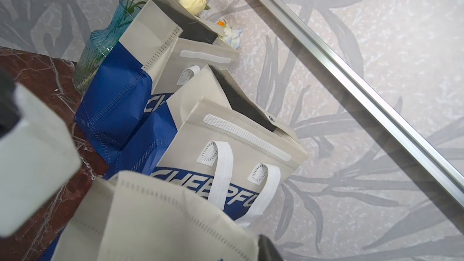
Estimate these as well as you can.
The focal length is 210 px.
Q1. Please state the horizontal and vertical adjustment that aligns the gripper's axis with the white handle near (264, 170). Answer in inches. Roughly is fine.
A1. Right: 3 inches, down: 4 inches.

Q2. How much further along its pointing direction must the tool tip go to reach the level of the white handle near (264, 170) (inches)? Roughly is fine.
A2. About 7 inches.

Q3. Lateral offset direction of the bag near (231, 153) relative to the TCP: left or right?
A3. Right.

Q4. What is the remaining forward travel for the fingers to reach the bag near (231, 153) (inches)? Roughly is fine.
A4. About 5 inches.

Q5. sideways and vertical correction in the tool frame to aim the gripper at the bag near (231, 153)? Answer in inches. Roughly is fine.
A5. Right: 1 inch, down: 2 inches.

